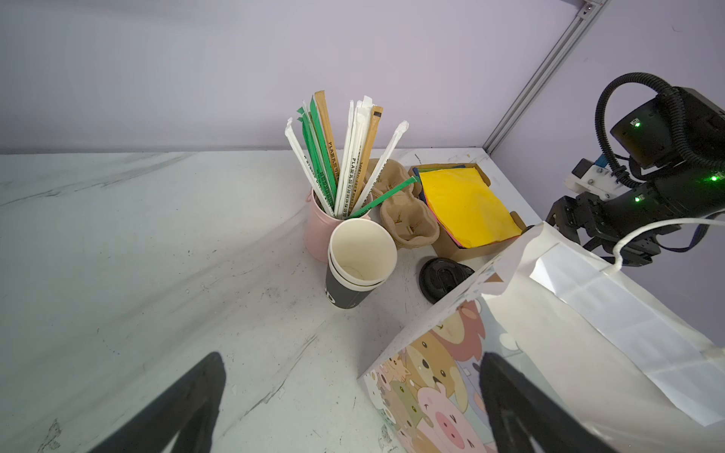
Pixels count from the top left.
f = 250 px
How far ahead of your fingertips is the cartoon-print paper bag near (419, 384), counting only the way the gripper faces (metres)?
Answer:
Something like 0.073 metres.
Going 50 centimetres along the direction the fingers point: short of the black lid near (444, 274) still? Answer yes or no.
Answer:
No.
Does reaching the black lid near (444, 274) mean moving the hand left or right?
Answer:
Right, that's it.
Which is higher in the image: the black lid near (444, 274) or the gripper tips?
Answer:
In the image, the black lid near (444, 274) appears higher than the gripper tips.
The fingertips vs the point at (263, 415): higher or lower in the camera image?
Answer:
The fingertips are higher in the camera image.
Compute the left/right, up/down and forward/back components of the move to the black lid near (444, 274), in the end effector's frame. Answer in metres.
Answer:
In the end effector's own frame, reaching the black lid near (444, 274) takes a move of 0.156 metres to the right, 0.194 metres down and 0.304 metres forward.
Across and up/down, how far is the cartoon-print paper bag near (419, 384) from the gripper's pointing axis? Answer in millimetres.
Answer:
In the end effector's frame, pointing the fingers straight at the cartoon-print paper bag near (419, 384) calls for a shift of 53 millimetres to the right and 125 millimetres down.
